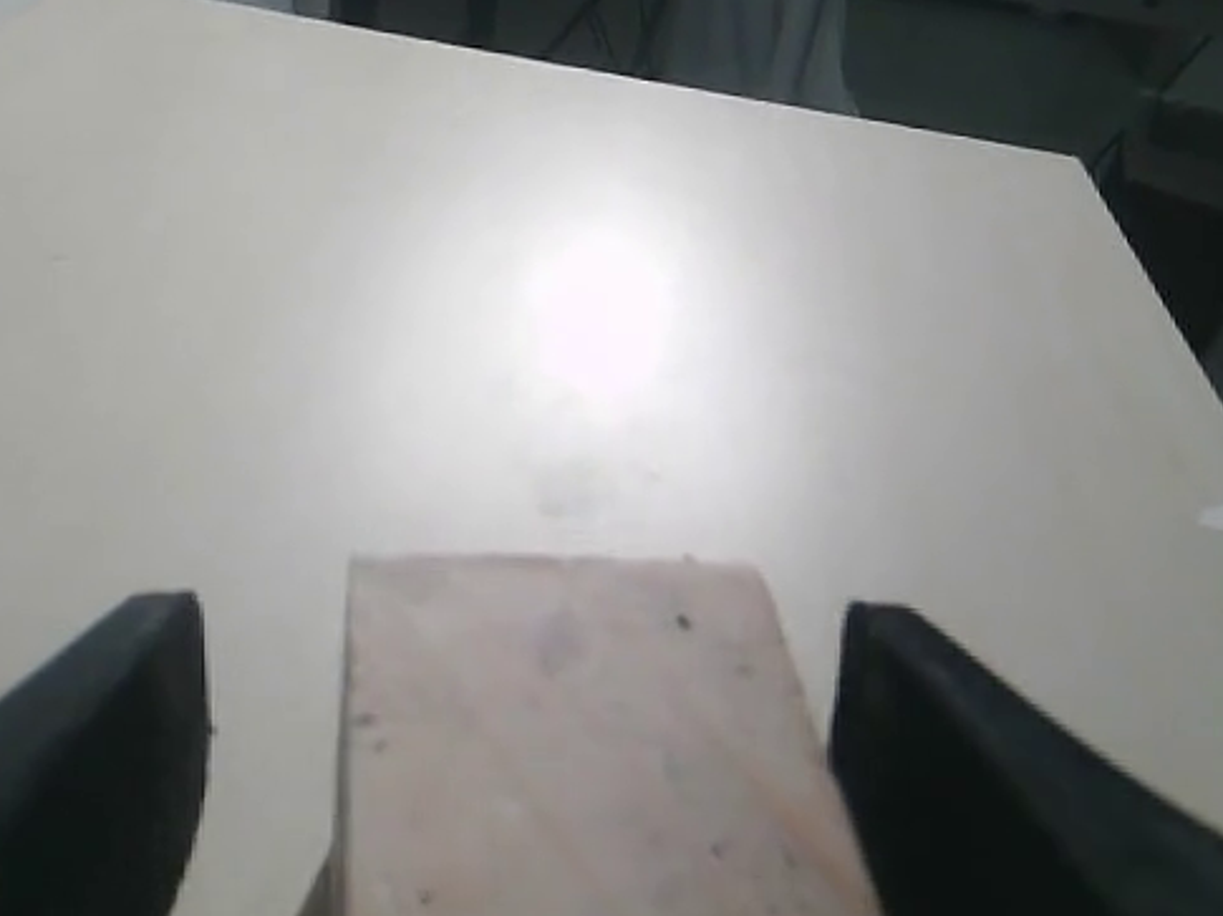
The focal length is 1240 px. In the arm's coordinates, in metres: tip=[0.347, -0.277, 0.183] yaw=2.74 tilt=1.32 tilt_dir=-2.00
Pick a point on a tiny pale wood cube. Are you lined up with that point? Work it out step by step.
Tiny pale wood cube: pixel (591, 818)
Spot straight below the gripper: (539, 689)
Gap right in the image ≈ 0.002 m
Gap up in the image ≈ -0.025 m
Image right, in the arm's axes = (cos(yaw), sin(yaw)) = (cos(2.74), sin(2.74)) = (-0.920, 0.391)
Image up, in the arm's axes = (-sin(yaw), cos(yaw)) = (-0.391, -0.920)
Move = gap right · image right + gap up · image up = 0.002 · (-0.920, 0.391) + (-0.025) · (-0.391, -0.920) = (0.008, 0.024) m
Goal = tip + move = (0.347, -0.277) + (0.008, 0.024) = (0.355, -0.253) m
Length of the move = √(0.008² + 0.024²) = 0.025 m
Lined up (within 0.02 m)? 0.025 ≥ 0.02, so no
